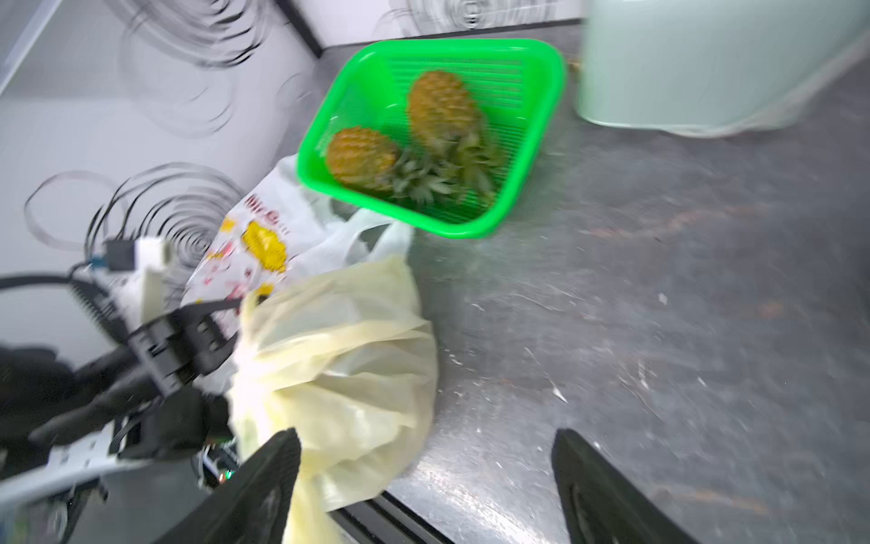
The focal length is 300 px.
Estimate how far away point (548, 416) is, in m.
0.342
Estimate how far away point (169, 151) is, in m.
0.601
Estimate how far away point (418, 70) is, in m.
0.499
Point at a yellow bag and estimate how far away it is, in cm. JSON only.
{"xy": [336, 361], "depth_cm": 23.8}
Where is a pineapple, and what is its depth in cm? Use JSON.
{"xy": [445, 118], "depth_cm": 40.7}
